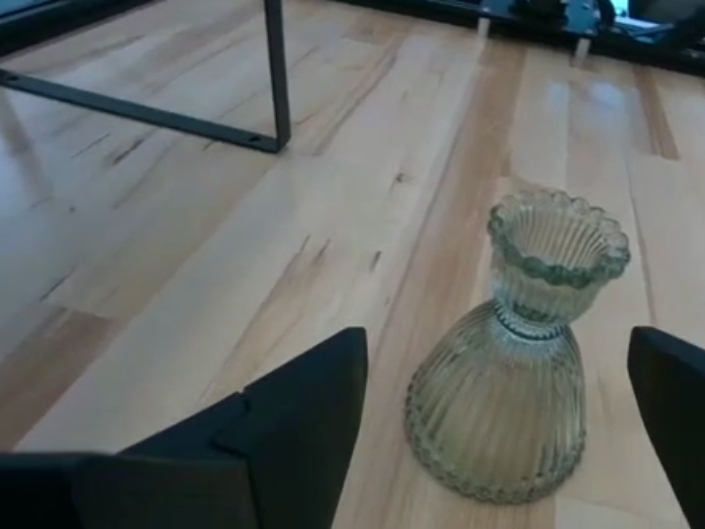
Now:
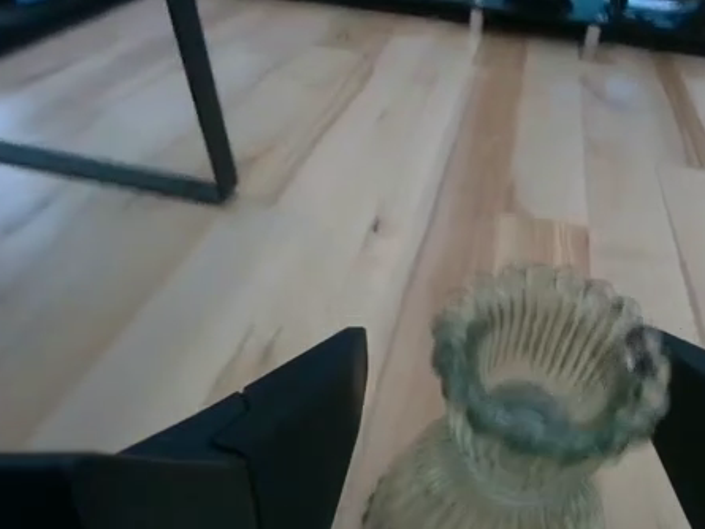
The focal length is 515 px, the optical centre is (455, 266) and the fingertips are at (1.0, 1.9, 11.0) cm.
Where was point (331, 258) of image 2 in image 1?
[365, 198]
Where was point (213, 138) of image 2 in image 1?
[279, 97]
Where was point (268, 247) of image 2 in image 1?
[315, 187]
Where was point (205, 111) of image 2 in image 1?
[279, 77]
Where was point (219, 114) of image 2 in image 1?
[284, 78]
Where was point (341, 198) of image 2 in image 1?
[371, 156]
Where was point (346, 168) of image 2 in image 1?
[374, 134]
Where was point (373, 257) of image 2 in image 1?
[397, 199]
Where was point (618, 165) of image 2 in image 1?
[595, 150]
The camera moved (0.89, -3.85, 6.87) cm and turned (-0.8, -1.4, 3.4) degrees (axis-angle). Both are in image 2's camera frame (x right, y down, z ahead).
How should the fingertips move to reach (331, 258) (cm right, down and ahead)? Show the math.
Same point in image 1: (365, 198)
Lens distortion: small
With the camera's turn undone = (365, 198) rotated by (0.8, 1.4, -3.4) degrees = (374, 196)
Disparity in y = 196 - 258 = -62 px
Pixels from centre = 196 - 266 = -70 px
Depth = (focal length * move down - pixels from centre * move ahead) / disparity = (515 * (-3.85) - (-70) * 6.87) / (-62) = (-1982.75 - (-480.9)) / (-62) = -1501.85 / (-62) = 24.2 cm
Right of the camera = (x - centre x) * depth / focal length = (331 - 455) * 24.2 / 515 = -5.8 cm
Down from the camera = (y - centre y) * depth / focal length = (258 - 266) * 24.2 / 515 = -0.4 cm
Offset = (right, down, depth) - fingertips = (-5.8, -0.4, 24.2) - (1.0, 1.9, 11.0) = (-6.8, -2.3, 13.2) cm
Between the fingers? no
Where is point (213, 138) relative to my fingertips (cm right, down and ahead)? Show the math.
Same point in image 1: (279, 97)
Lens distortion: small
With the camera's turn undone = (279, 97) rotated by (0.8, 1.4, -3.4) degrees = (282, 101)
Disparity in x = 282 - 213 = 69 px
Pixels from centre = 282 - 455 = -173 px
Depth = (focal length * move right - pixels from centre * move ahead) / disparity = (515 * 0.89 - (-173) * 6.87) / 69 = (458.35 - (-1188.51)) / 69 = 1646.86 / 69 = 23.9 cm
Right of the camera = (x - centre x) * depth / focal length = (213 - 455) * 23.9 / 515 = -11.2 cm
Down from the camera = (y - centre y) * depth / focal length = (138 - 266) * 23.9 / 515 = -5.9 cm
Offset = (right, down, depth) - fingertips = (-11.2, -5.9, 23.9) - (1.0, 1.9, 11.0) = (-12.2, -7.8, 12.9) cm
Between the fingers? no
